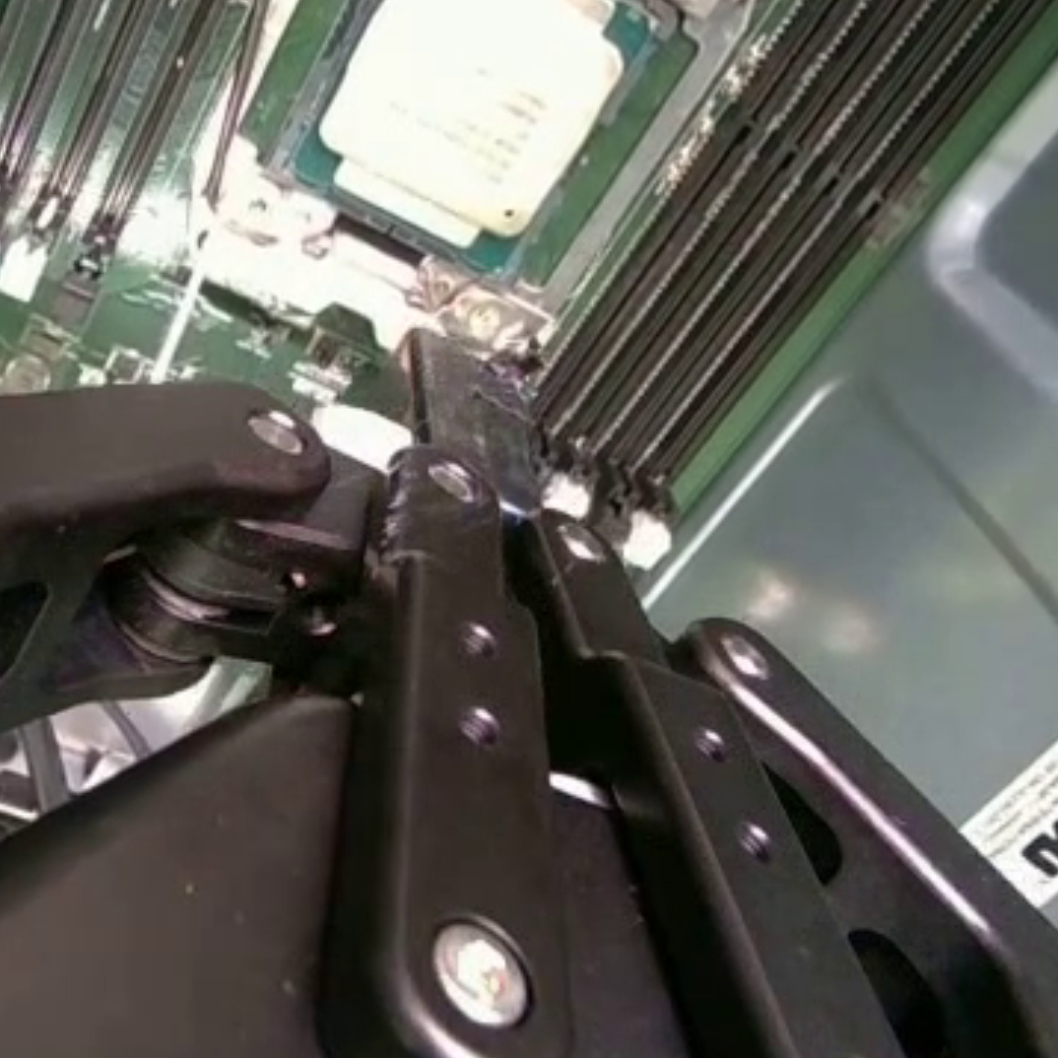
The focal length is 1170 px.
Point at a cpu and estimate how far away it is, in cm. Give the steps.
Position in the image: (497, 81)
Edge pixels: (368, 27), (576, 146)
Apparent size = sqrt((576 - 368)^2 + (146 - 27)^2) = 240 px
Actual size: about 4.2 cm
Distance from the camera = focal length * actual size / apparent size = 1170 * 4.2 / 240 = 20.5 cm
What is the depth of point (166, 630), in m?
0.11
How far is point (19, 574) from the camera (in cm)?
8.8
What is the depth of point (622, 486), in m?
0.24
